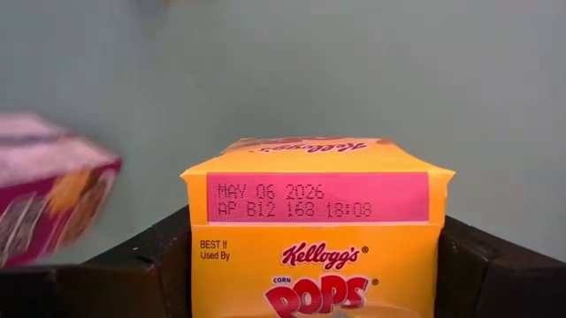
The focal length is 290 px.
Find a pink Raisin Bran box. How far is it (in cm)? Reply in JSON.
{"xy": [59, 171], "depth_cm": 19.1}
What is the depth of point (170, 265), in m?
0.064
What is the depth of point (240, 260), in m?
0.075
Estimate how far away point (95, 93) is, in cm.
25.9
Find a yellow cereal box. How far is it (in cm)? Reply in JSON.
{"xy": [317, 208], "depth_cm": 7.4}
